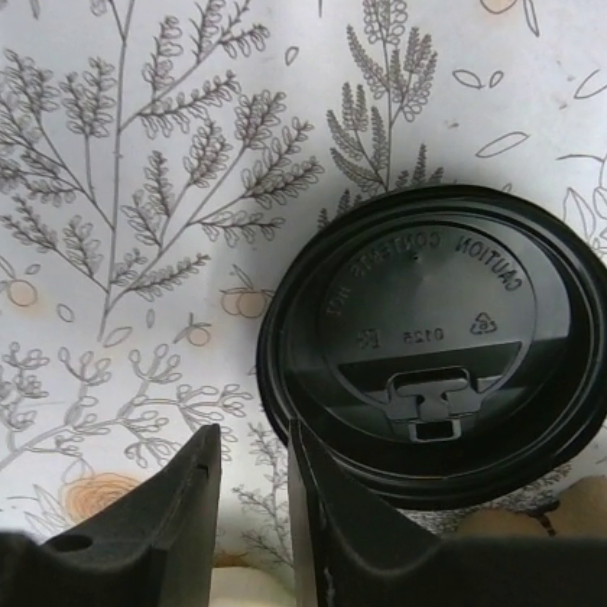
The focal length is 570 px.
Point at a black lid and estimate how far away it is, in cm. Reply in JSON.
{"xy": [444, 333], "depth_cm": 15.5}
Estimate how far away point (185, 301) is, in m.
0.172
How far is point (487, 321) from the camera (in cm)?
15.1
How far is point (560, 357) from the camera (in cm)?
15.4
